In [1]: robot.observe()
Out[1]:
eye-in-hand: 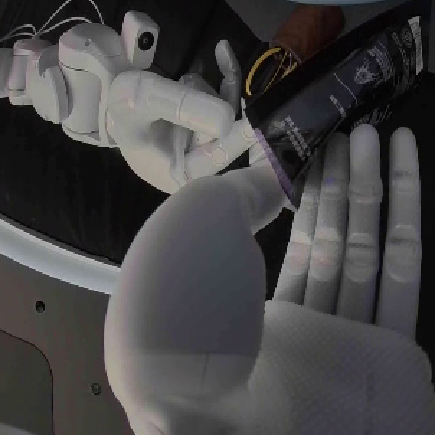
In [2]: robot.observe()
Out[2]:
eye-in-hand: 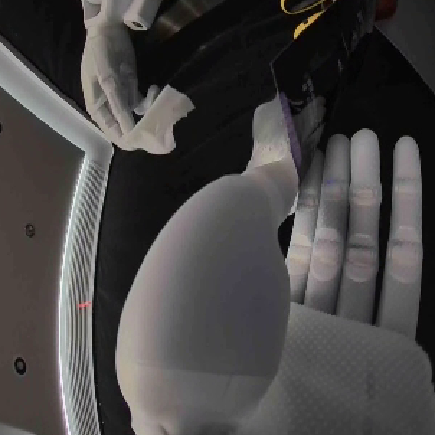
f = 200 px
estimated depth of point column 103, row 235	4.2 feet
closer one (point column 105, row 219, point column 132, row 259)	point column 132, row 259
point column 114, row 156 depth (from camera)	4.8 feet
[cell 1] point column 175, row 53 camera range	3.0 feet
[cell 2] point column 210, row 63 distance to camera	3.3 feet
